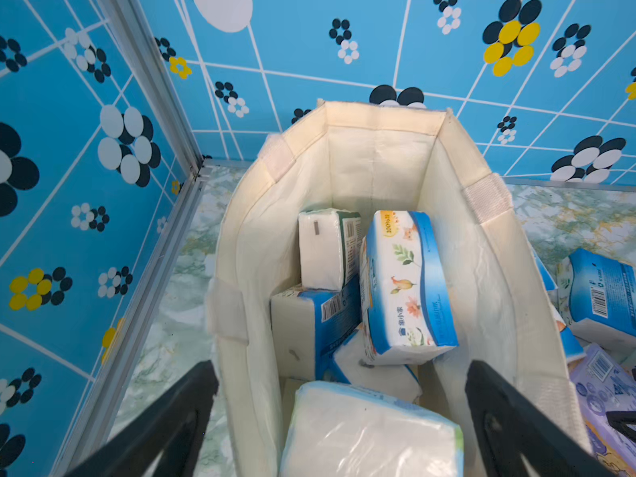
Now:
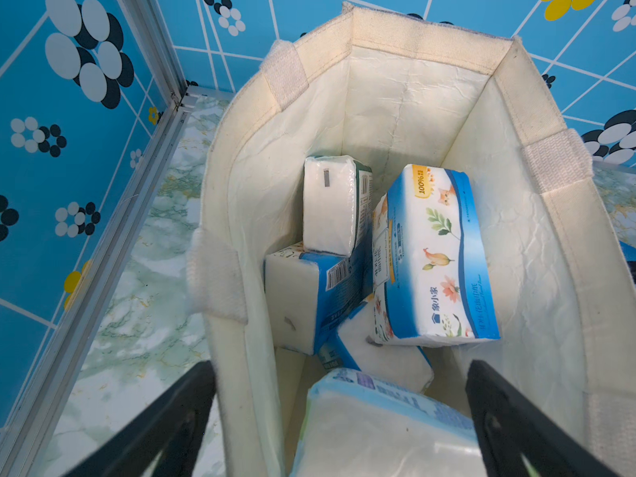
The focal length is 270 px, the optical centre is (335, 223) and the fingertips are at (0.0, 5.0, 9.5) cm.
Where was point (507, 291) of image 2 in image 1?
[467, 305]
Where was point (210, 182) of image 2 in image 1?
[222, 242]
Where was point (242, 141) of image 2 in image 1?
[247, 209]
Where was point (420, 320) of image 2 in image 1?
[389, 334]
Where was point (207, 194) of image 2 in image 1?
[220, 252]
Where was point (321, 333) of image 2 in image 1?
[321, 361]
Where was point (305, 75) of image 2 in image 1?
[292, 154]
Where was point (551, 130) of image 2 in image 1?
[481, 175]
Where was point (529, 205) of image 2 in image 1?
[473, 233]
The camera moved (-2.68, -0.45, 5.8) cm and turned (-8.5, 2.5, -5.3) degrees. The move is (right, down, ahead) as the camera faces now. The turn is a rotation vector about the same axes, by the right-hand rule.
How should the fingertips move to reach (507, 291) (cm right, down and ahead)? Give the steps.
Match in image 1: (467, 305)
Lens distortion: small
With the camera's turn undone = (467, 305) rotated by (8.5, -2.5, 5.3) degrees = (443, 272)
Parallax in x = 443 - 507 = -64 px
Pixels from centre = 443 - 335 = 108 px
Depth = (focal length * move right - pixels from centre * move ahead) / parallax = (270 * (-2.68) - 108 * 5.8) / (-64) = (-723.6 - 626.4) / (-64) = -1350 / (-64) = 21.1 cm
Right of the camera ~ 13.5 cm
Down from the camera ~ 5.0 cm
Offset = (right, down, depth) - fingertips = (13.5, 5.0, 21.1) - (0.0, 5.0, 9.5) = (13.5, 0.0, 11.6) cm
Between the fingers? no
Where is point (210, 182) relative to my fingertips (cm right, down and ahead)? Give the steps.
Match in image 1: (222, 242)
Lens distortion: small
With the camera's turn undone = (222, 242) rotated by (8.5, -2.5, 5.3) degrees = (208, 191)
Parallax in y = 191 - 182 = 9 px, too small to triangulate
Depth ~ 13.1 cm
Right of the camera = (x - centre x) * depth / focal length = (210 - 335) * 13.1 / 270 = -6.1 cm
Down from the camera = (y - centre y) * depth / focal length = (182 - 223) * 13.1 / 270 = -2.0 cm
Offset = (right, down, depth) - fingertips = (-6.1, -2.0, 13.1) - (0.0, 5.0, 9.5) = (-6.1, -7.0, 3.6) cm
Between the fingers? no
